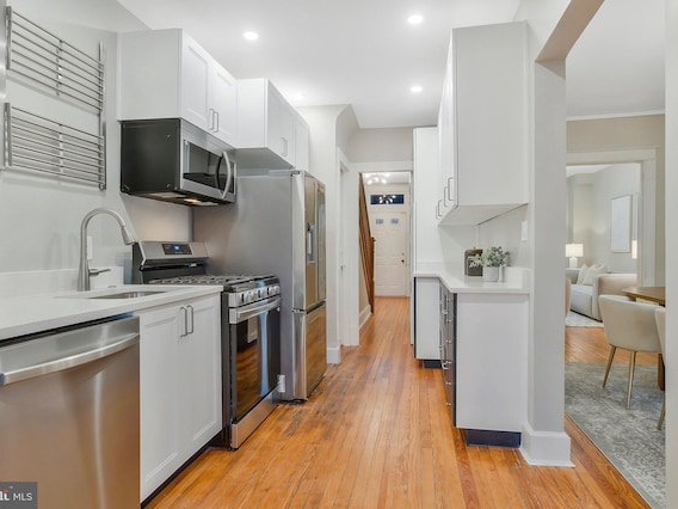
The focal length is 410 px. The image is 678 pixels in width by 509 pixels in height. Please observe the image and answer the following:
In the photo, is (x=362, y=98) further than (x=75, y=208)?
Yes

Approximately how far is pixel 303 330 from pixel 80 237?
156 cm

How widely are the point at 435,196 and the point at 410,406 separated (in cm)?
229

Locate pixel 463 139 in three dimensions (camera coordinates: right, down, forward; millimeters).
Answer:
(750, -693, 2458)

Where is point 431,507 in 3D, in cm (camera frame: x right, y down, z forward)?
(40, 110, 178)

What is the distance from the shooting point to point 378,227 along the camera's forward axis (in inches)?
384

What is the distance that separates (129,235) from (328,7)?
189cm

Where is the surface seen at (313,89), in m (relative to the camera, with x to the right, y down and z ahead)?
(-0.25, -1.60, 3.94)

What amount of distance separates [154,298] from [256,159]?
6.68ft

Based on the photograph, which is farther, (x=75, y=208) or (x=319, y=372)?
(x=319, y=372)

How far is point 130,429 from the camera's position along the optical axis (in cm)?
155

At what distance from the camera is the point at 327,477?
2025 mm

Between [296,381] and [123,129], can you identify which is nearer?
[123,129]

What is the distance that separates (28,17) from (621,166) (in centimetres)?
865

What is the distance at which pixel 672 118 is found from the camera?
42.4 inches

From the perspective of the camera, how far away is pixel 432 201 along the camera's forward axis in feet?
14.5

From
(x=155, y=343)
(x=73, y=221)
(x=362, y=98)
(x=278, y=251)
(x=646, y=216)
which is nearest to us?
(x=155, y=343)

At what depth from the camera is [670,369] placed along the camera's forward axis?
3.61 feet

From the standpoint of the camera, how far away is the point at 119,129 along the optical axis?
2.47 metres

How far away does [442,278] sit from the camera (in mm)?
3032

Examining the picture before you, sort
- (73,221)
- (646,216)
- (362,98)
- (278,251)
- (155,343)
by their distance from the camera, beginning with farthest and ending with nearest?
(646,216)
(362,98)
(278,251)
(73,221)
(155,343)

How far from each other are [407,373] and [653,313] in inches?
75.8

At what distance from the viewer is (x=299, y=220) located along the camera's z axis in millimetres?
2953
